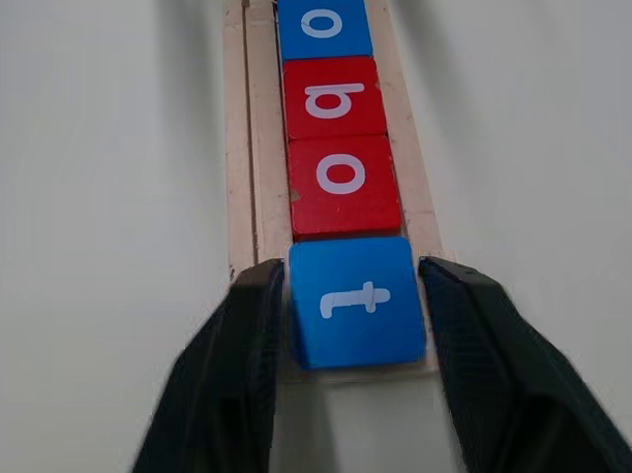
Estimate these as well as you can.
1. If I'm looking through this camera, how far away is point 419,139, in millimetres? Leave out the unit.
133
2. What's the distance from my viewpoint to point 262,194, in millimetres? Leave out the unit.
116
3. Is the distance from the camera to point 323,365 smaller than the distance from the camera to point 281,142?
yes
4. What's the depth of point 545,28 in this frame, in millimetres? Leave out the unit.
151
